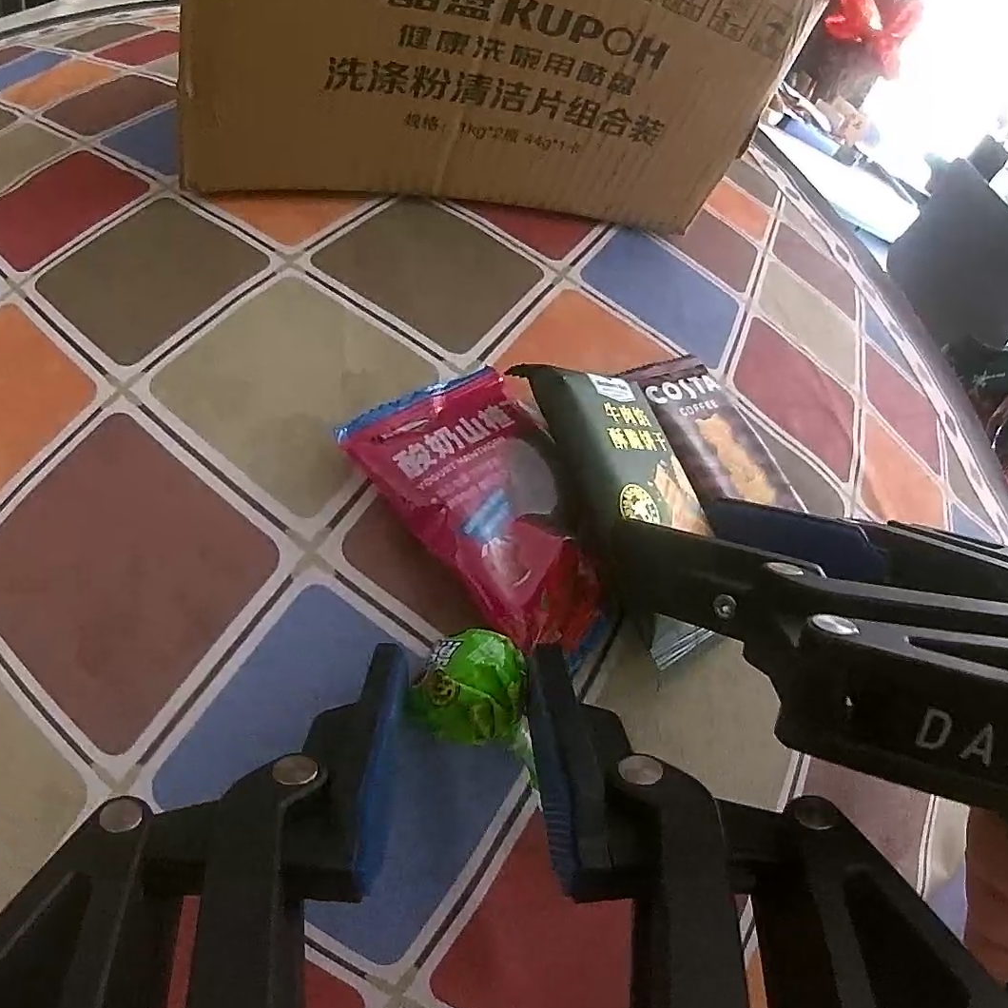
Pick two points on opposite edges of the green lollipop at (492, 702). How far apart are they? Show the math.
True size ≈ 2.2 cm
Edge pixels: (469, 746), (521, 651)
Size in pixels = √((521 - 469)² + (746 - 651)²) = 108 px
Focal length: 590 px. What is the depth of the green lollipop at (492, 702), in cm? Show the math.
Depth = focal length × true size / size in pixels = 590 × 2.2 / 108 = 12.0 cm
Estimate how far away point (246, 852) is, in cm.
6.1
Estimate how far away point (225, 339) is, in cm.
15.8
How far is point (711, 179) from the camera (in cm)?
21.3
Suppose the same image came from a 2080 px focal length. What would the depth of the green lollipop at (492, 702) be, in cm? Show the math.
Depth = focal length × true size / size in pixels = 2080 × 2.2 / 108 = 42.4 cm
